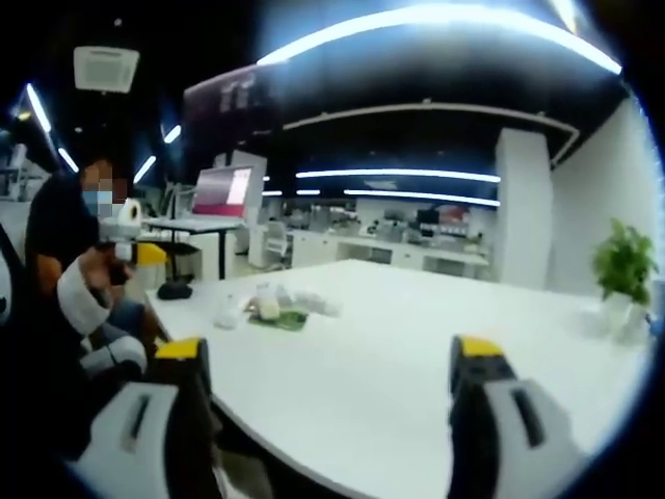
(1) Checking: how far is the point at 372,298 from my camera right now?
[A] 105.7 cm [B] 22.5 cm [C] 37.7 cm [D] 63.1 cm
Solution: [D] 63.1 cm
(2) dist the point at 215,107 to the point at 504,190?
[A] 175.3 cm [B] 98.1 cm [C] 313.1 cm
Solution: [C] 313.1 cm
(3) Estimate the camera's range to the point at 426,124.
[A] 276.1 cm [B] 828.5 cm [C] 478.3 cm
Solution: [A] 276.1 cm
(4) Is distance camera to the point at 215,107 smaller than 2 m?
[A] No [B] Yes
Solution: [B] Yes
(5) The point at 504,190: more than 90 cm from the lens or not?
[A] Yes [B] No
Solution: [A] Yes
